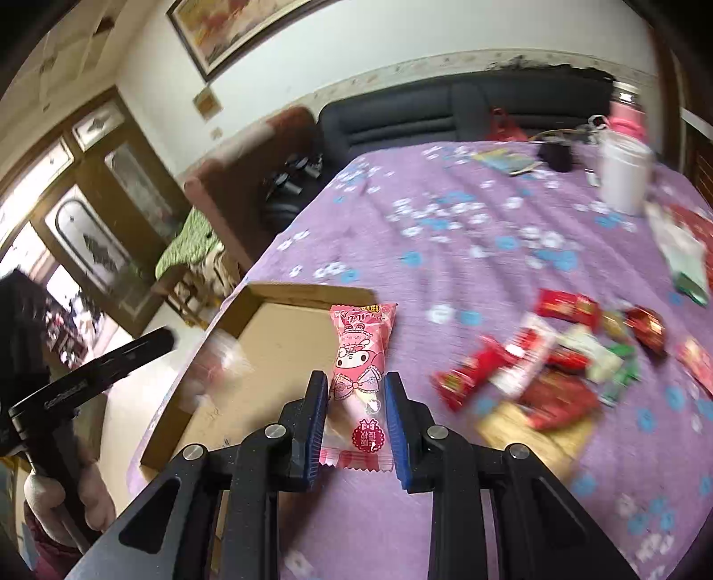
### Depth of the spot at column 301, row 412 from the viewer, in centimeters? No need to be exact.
The camera is 9 centimeters from the spot at column 301, row 412.

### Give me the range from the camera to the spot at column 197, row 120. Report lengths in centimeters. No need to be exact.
Looks like 181 centimeters.

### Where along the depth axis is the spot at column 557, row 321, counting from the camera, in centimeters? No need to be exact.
20 centimeters from the camera.

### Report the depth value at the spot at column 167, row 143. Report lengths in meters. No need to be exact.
Roughly 2.14 meters from the viewpoint.

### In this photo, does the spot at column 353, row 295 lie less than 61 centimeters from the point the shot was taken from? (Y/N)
Y

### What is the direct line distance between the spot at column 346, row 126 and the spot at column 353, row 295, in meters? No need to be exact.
~1.46 meters

